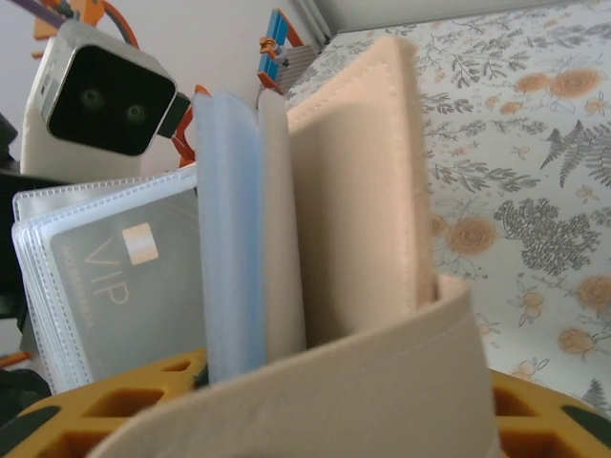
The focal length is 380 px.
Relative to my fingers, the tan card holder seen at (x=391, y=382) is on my right.
